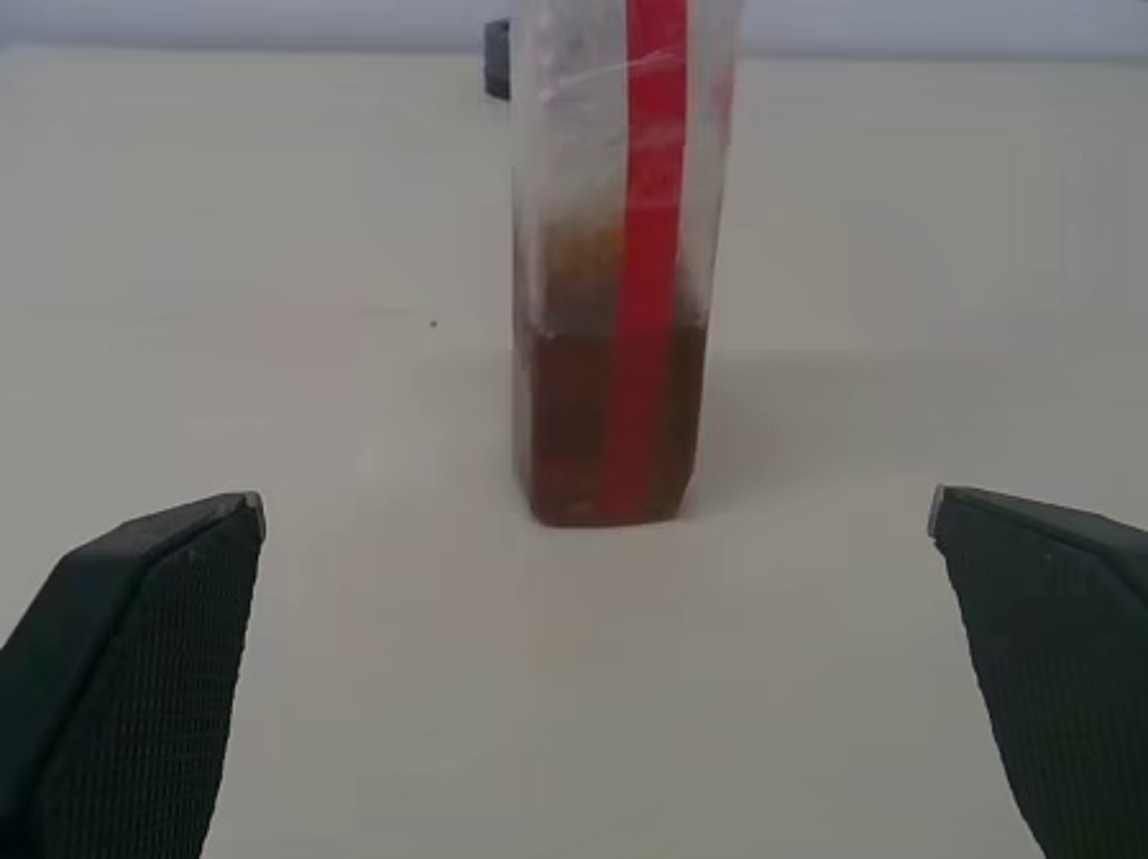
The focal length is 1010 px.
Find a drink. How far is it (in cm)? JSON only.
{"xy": [602, 412], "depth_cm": 22.7}
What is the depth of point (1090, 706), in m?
0.08
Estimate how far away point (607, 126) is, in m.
0.20
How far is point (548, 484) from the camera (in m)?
0.24
